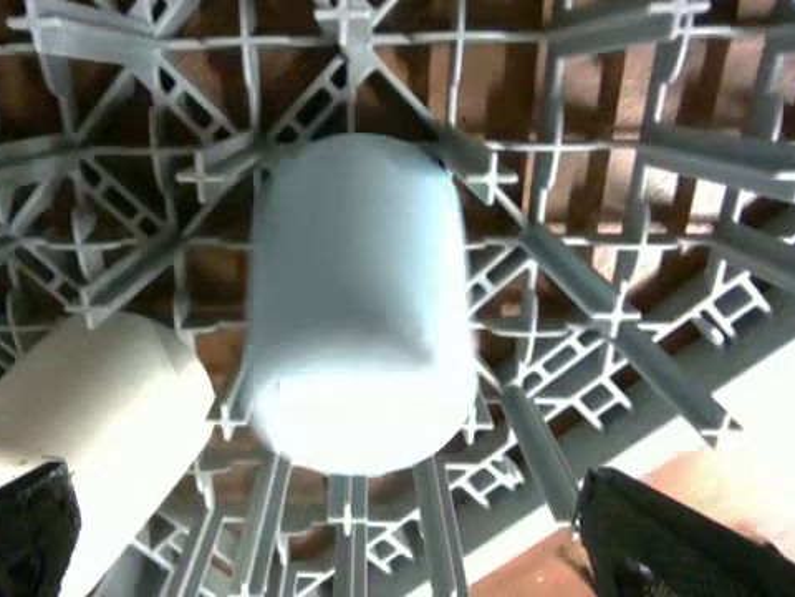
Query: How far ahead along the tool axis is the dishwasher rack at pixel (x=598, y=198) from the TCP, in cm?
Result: Approx. 14.8 centimeters.
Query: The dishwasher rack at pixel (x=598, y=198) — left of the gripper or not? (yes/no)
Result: No.
